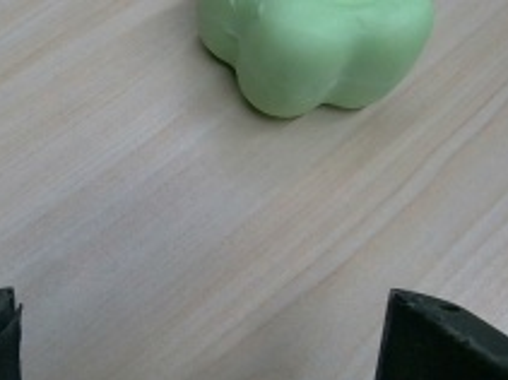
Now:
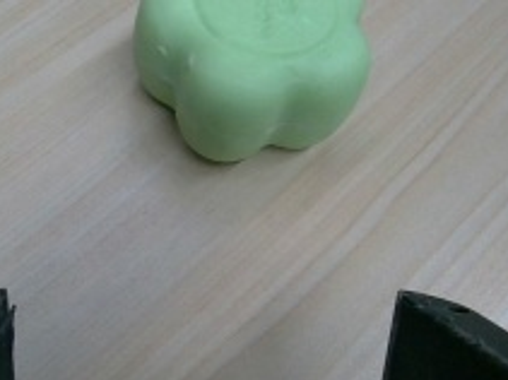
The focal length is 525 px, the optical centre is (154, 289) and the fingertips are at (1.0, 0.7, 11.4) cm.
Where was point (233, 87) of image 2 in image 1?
[302, 35]
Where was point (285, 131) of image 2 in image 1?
[344, 87]
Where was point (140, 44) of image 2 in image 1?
out of view
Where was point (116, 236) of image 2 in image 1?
[173, 186]
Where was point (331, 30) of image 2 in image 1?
out of view
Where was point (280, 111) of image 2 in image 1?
[343, 64]
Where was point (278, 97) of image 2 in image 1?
[343, 48]
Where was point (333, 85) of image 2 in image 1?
[397, 38]
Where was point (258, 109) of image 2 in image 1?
[323, 59]
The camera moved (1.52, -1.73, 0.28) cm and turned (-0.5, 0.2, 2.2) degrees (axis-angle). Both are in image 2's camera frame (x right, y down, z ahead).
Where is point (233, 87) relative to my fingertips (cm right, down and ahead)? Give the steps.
Match in image 1: (302, 35)
Lens distortion: small
Corrected for the turn = (302, 35) rotated by (0.5, -0.2, -2.2) degrees = (291, 24)
Disparity in y = 24 - 87 = -63 px
Pixels from centre = 24 - 289 = -265 px
Depth = (focal length · move down - pixels from centre · move ahead) / disparity = (525 · (-1.73) - (-265) · 0.28) / (-63) = (-908.25 - (-74.2)) / (-63) = -834.05 / (-63) = 13.2 cm
Right of the camera = (x - centre x) · depth / focal length = (233 - 154) · 13.2 / 525 = 2.0 cm
Down from the camera = (y - centre y) · depth / focal length = (87 - 289) · 13.2 / 525 = -5.1 cm
From the fingertips = (right, down, depth) - fingertips = (2.0, -5.1, 13.2) - (1.0, 0.7, 11.4) = (1.0, -5.8, 1.8) cm
Is that point where the fingertips would close? no
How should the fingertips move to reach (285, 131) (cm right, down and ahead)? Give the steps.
Match in image 1: (344, 87)
Lens distortion: small
Corrected for the turn = (344, 87) rotated by (0.5, -0.2, -2.2) degrees = (335, 75)
Disparity in y = 75 - 131 = -56 px
Pixels from centre = 75 - 289 = -214 px
Depth = (focal length · move down - pixels from centre · move ahead) / disparity = (525 · (-1.73) - (-214) · 0.28) / (-56) = (-908.25 - (-59.92)) / (-56) = -848.33 / (-56) = 15.1 cm
Right of the camera = (x - centre x) · depth / focal length = (285 - 154) · 15.1 / 525 = 3.8 cm
Down from the camera = (y - centre y) · depth / focal length = (131 - 289) · 15.1 / 525 = -4.5 cm
From the fingertips = (right, down, depth) - fingertips = (3.8, -4.5, 15.1) - (1.0, 0.7, 11.4) = (2.8, -5.2, 3.7) cm
Is that point where the fingertips would close? no
